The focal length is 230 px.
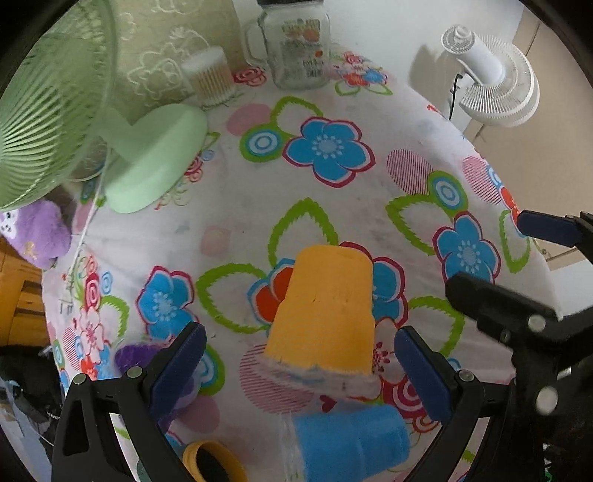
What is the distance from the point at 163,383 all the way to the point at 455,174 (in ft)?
0.93

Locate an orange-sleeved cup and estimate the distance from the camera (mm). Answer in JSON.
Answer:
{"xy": [326, 308], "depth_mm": 115}

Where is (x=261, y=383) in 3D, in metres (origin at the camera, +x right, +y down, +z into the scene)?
(-0.030, 0.101, 0.163)

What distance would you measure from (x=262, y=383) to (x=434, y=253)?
181mm

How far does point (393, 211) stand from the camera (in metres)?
0.18

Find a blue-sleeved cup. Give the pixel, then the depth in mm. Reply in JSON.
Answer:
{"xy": [352, 441], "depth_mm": 101}

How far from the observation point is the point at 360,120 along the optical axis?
21.3cm

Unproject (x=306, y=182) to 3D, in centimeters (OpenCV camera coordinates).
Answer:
(0.7, -6.9, 19.9)

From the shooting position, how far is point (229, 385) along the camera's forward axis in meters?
0.16

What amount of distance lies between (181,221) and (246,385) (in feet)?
0.54

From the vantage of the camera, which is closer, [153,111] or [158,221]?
[158,221]

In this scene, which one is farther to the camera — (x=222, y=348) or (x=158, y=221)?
(x=158, y=221)

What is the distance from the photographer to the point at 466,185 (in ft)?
0.60

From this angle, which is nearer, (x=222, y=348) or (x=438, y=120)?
(x=222, y=348)

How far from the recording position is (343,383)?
157 mm

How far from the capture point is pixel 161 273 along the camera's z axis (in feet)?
0.63

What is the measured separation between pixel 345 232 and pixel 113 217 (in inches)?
11.08

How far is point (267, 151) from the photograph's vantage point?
0.698 ft

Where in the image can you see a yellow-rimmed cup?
[211,462]

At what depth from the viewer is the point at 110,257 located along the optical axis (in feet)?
0.68
